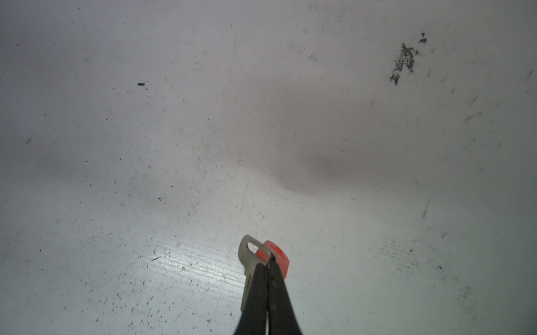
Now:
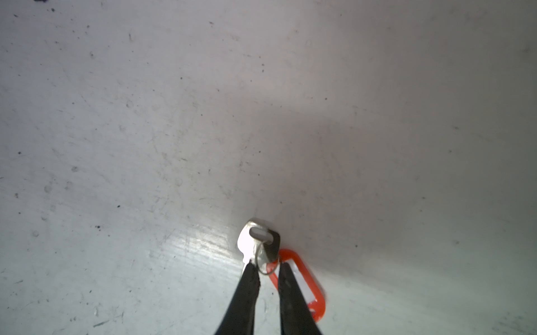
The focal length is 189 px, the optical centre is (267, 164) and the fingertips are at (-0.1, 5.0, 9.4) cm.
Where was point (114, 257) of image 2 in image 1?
[167, 216]
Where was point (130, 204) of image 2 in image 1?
[178, 185]
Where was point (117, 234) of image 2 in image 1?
[169, 202]
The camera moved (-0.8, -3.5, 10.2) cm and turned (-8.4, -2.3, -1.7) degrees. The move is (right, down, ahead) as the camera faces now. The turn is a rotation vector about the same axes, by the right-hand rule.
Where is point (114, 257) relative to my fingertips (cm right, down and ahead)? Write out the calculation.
Same point in image 1: (167, 216)
Lens distortion: small
Corrected for the turn = (167, 216) rotated by (8.4, 2.3, 1.7) degrees = (178, 184)
Disparity in y = 184 - 257 = -73 px
Pixels from centre = 184 - 164 = 20 px
Depth = (focal length × move down - pixels from centre × move ahead) / disparity = (189 × (-3.5) - 20 × 10.2) / (-73) = (-661.5 - 204) / (-73) = -865.5 / (-73) = 11.9 cm
Right of the camera ≈ -9.7 cm
Down from the camera ≈ 5.5 cm
From the fingertips = (right, down, depth) - fingertips = (-9.7, 5.5, 11.9) - (-0.1, 5.0, 9.4) = (-9.6, 0.5, 2.5) cm
Between the fingers? no
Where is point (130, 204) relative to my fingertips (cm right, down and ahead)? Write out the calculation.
Same point in image 1: (178, 185)
Lens distortion: small
Corrected for the turn = (178, 185) rotated by (8.4, 2.3, 1.7) degrees = (187, 155)
Disparity in x = 187 - 130 = 57 px
Pixels from centre = 187 - 267 = -80 px
Depth = (focal length × move right - pixels from centre × move ahead) / disparity = (189 × (-0.8) - (-80) × 10.2) / 57 = (-151.2 - (-816)) / 57 = 664.8 / 57 = 11.7 cm
Right of the camera ≈ -8.6 cm
Down from the camera ≈ 2.3 cm
From the fingertips = (right, down, depth) - fingertips = (-8.6, 2.3, 11.7) - (-0.1, 5.0, 9.4) = (-8.5, -2.7, 2.3) cm
Between the fingers? no
